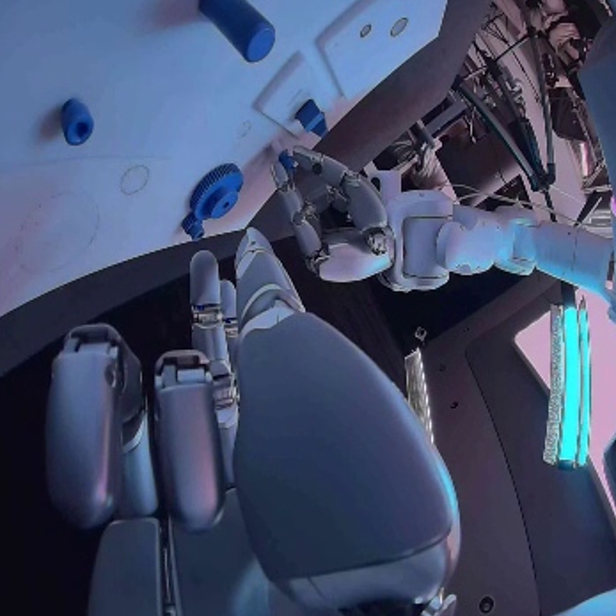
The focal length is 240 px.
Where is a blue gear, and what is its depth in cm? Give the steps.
Pixel: (217, 192)
Edge pixels: (183, 227), (240, 170)
Apparent size = √((240 - 183)² + (227 - 170)²) = 81 px
Actual size ≈ 7.6 cm
Distance from the camera = focal length × actual size / apparent size = 240 × 7.6 / 81 = 22.5 cm
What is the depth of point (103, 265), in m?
0.18
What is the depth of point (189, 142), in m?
0.15
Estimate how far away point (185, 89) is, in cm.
10.6
